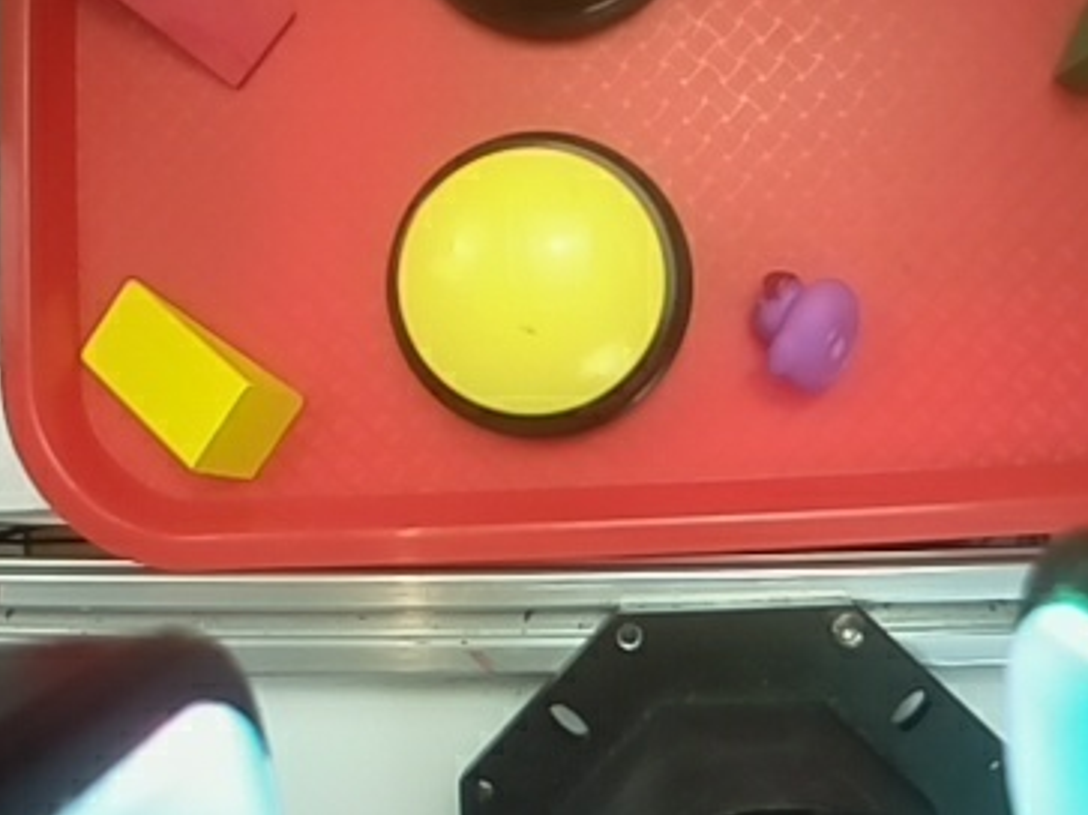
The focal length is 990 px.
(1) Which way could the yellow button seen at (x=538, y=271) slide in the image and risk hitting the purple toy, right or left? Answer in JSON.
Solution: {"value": "right"}
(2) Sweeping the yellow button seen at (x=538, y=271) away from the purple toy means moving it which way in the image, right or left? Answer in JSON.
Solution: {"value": "left"}
